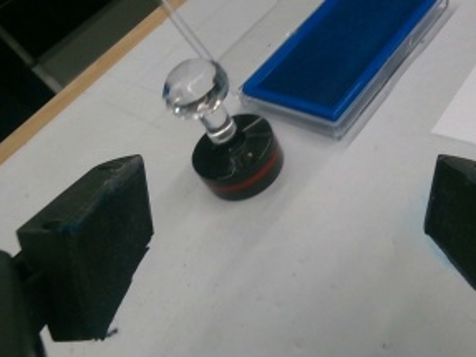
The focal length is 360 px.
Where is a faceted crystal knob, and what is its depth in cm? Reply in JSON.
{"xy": [196, 88], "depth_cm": 17.5}
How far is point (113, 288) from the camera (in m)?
0.080
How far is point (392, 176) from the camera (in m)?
0.190
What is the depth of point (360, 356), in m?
0.147
